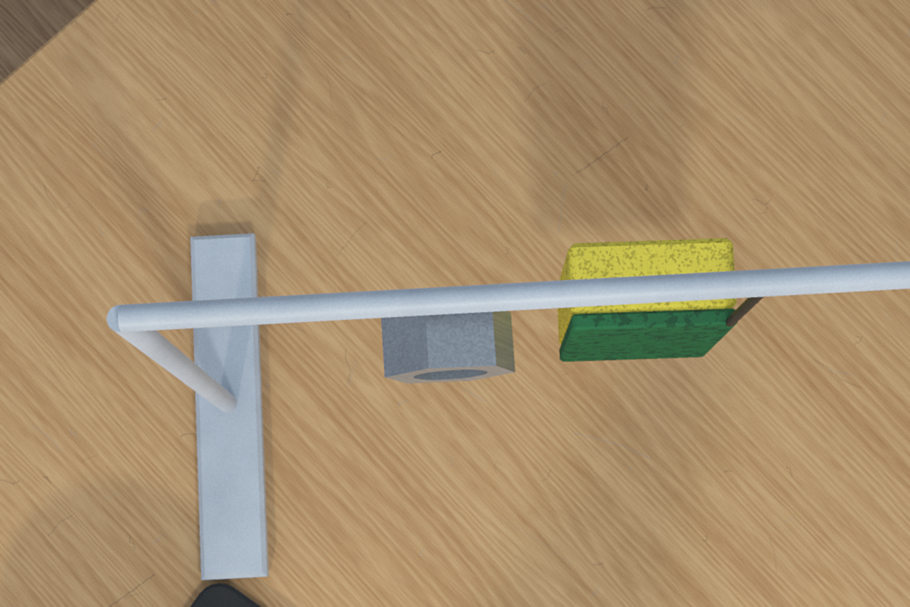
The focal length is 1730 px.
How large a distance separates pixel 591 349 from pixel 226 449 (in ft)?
0.661

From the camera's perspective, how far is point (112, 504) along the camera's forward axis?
0.805m

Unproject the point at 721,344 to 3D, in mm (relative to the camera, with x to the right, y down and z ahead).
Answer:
(126, 19, 817)

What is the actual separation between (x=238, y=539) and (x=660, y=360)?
21.3cm

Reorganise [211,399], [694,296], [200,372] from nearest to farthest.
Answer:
1. [694,296]
2. [200,372]
3. [211,399]

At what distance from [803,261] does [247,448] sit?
0.276m

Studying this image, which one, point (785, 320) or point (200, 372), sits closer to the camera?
point (200, 372)

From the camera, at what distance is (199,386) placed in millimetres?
698

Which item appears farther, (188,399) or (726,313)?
(188,399)

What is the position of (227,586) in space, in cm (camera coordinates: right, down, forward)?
(-10.4, 13.0, 79.1)

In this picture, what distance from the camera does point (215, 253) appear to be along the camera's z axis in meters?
0.812

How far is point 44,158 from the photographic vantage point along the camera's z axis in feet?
2.728

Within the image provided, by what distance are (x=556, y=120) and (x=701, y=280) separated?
0.303 m

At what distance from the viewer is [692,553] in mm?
801

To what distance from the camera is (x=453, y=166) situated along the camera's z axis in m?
0.831

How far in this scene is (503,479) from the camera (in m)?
0.807

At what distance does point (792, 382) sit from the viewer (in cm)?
81.4
